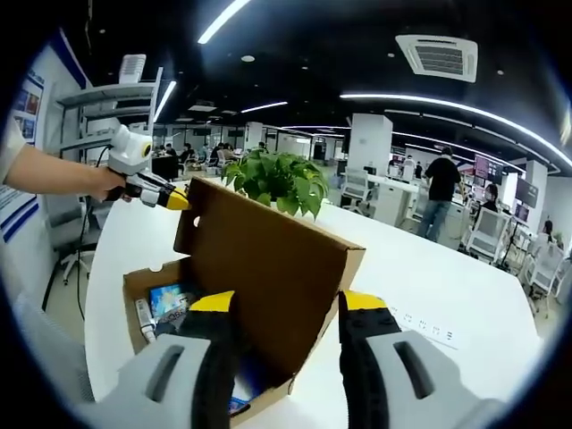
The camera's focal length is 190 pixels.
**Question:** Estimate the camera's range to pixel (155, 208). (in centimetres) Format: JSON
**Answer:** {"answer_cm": 79.9}

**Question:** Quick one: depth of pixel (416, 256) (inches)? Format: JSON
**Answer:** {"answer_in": 22.4}

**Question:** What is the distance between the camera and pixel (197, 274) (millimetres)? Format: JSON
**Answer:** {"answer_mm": 309}

